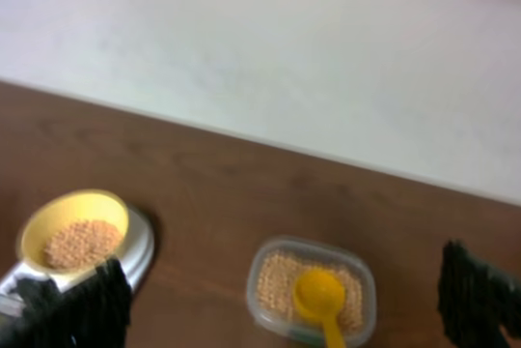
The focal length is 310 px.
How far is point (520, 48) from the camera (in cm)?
47.9
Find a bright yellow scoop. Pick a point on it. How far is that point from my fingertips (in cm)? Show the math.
Where the fingertips would meet: at (274, 287), depth ≈ 9.5 cm
Bright yellow scoop: at (319, 289), depth ≈ 39.8 cm
Forward = object depth - fingertip depth = 39.8 - 9.5 = 30.3 cm
Right of the fingertips ≈ 5.7 cm
Down from the fingertips ≈ 11.4 cm
Straight-line distance = √(forward² + right² + down²) = √(30.3² + 5.7² + 11.4²) = 32.9 cm
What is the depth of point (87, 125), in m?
0.65
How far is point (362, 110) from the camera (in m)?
0.59
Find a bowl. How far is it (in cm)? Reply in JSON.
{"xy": [88, 204], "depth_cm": 42.9}
